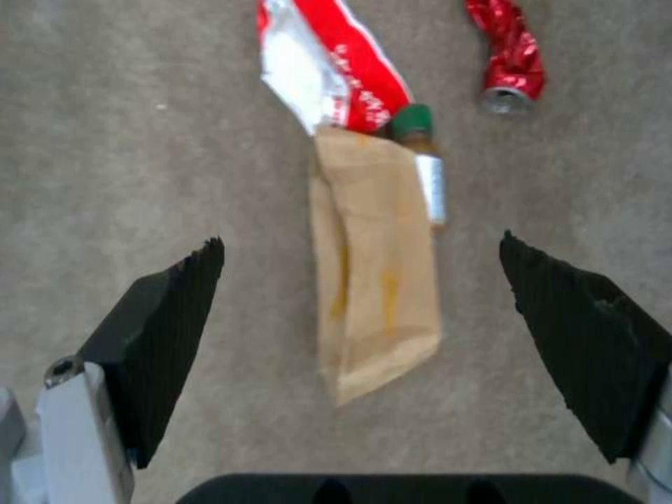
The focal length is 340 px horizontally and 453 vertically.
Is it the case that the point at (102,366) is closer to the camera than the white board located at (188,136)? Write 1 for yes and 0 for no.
No white board visible
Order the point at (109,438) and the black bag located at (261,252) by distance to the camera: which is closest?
Not in this picture
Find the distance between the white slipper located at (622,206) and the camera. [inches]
Not in view
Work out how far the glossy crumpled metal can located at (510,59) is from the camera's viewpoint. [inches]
13.4 inches
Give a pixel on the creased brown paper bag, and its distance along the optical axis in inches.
(374,280), 11.8 inches
